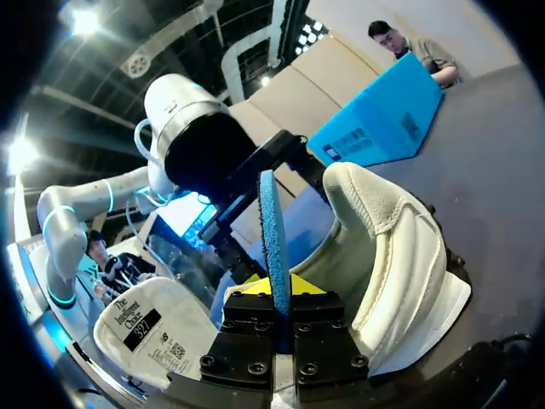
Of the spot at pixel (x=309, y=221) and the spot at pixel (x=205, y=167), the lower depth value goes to the spot at pixel (x=205, y=167).
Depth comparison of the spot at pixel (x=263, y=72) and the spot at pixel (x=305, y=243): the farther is the spot at pixel (x=263, y=72).
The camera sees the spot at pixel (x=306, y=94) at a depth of 202 centimeters.
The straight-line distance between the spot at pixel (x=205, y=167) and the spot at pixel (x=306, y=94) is 244 centimeters.
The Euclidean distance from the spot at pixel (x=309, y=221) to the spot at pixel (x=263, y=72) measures 548 centimeters.
